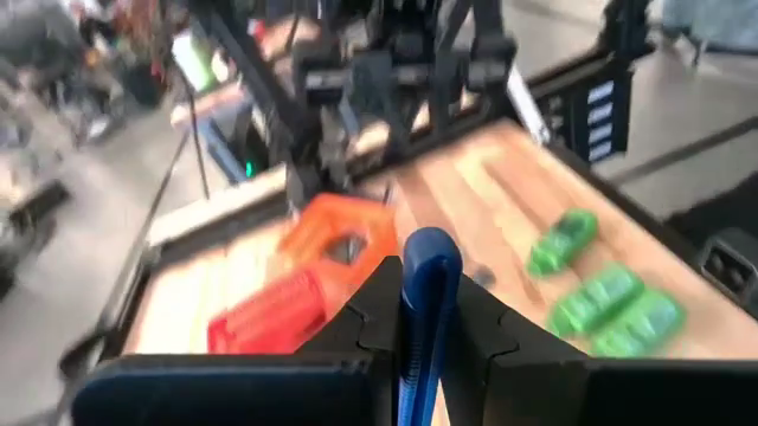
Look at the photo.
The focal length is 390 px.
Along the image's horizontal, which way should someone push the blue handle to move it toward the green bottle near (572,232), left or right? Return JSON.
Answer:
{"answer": "right"}
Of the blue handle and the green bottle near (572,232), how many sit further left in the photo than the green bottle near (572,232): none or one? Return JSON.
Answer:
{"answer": "one"}
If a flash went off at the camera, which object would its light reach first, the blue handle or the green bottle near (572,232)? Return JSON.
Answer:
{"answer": "the blue handle"}
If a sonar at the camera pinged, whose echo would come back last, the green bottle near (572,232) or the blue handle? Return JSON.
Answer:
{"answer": "the green bottle"}
